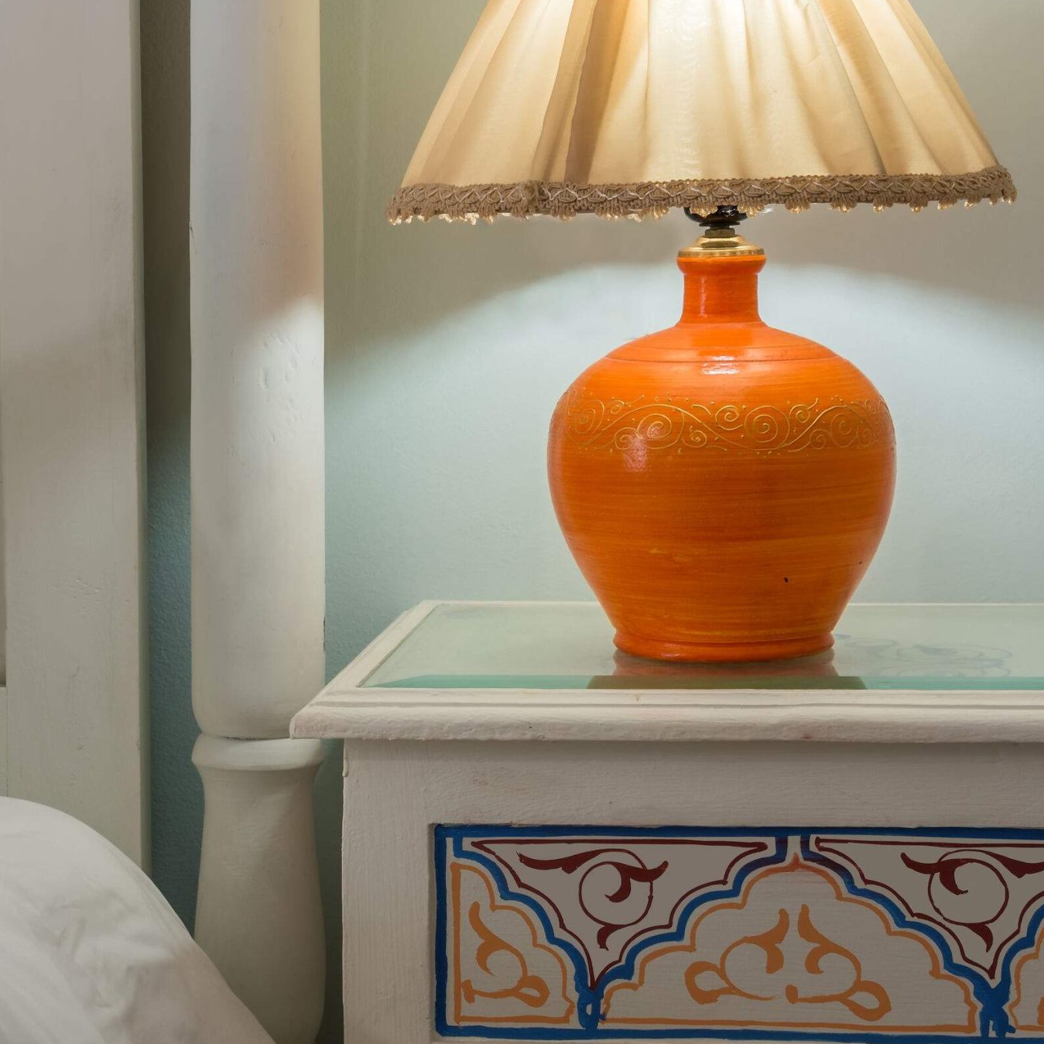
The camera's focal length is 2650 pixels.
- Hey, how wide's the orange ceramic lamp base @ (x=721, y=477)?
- 0.2 m
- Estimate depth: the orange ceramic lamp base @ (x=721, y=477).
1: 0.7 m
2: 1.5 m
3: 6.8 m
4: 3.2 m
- 2
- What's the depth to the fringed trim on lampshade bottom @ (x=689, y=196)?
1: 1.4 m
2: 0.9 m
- 1
